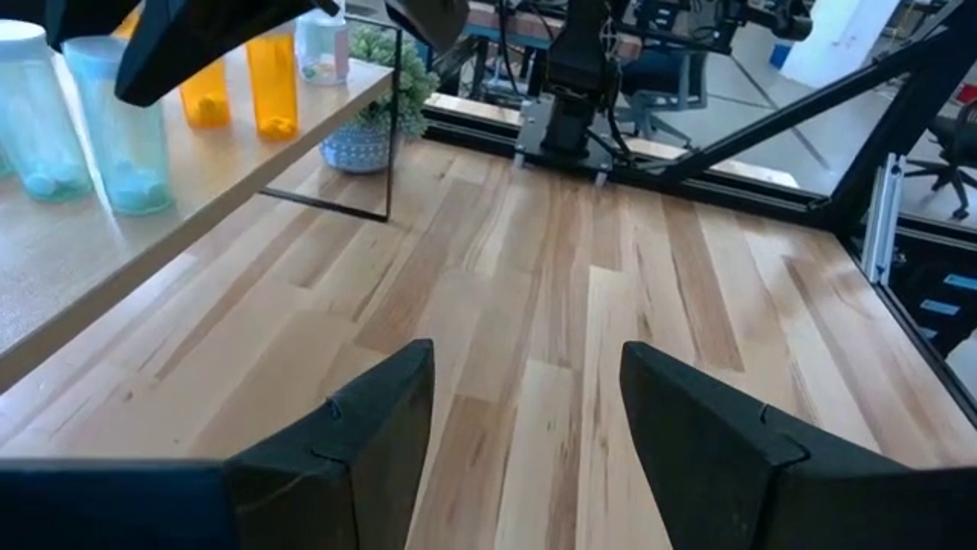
According to the wrist camera, the orange bottle at (272, 46) sits relative to the claw's center line at 81 mm up.
According to the wrist camera, the light blue bottle at (127, 129) sits relative to the claw's center line at 46 mm up.
The axial distance from the jaws to the orange bottle at (272, 46) is 177 mm.
The light blue bottle at (127, 129) appears at a camera distance of 186 mm.
